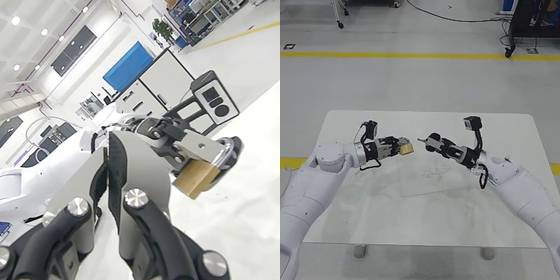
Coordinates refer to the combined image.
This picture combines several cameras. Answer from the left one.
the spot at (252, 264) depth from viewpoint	30.6 cm.
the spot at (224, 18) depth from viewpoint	567.8 cm.
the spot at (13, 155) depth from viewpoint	567.7 cm.
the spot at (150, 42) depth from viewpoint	640.4 cm.
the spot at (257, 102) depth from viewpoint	60.4 cm.
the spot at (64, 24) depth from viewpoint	616.3 cm.
